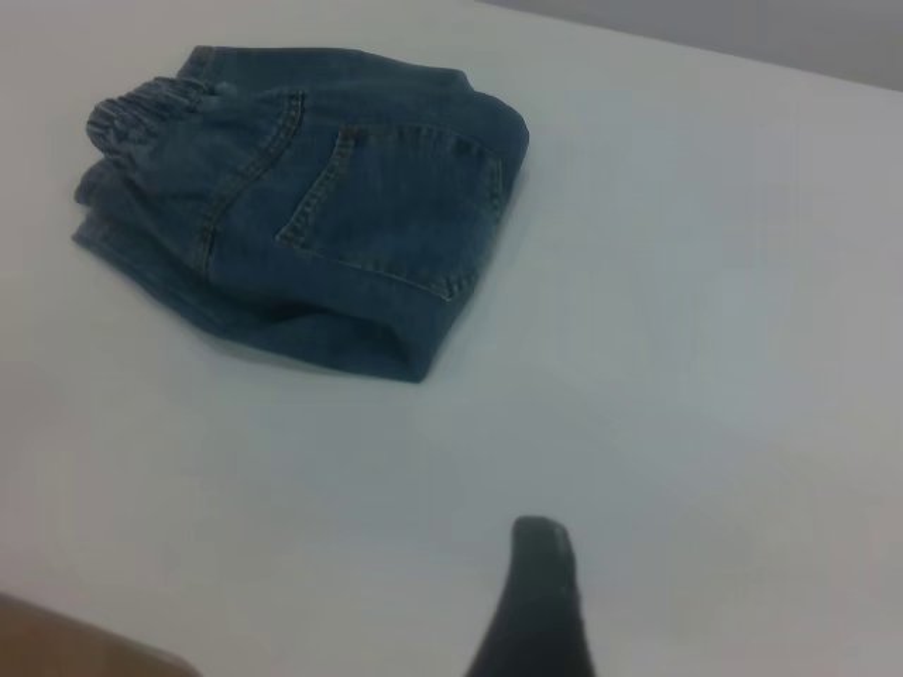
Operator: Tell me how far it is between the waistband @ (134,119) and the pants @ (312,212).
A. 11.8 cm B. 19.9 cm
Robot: A
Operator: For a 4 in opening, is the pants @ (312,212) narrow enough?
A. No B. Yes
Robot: A
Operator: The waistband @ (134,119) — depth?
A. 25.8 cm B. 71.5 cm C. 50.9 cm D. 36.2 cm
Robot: C
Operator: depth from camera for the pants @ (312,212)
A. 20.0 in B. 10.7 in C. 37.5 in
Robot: A
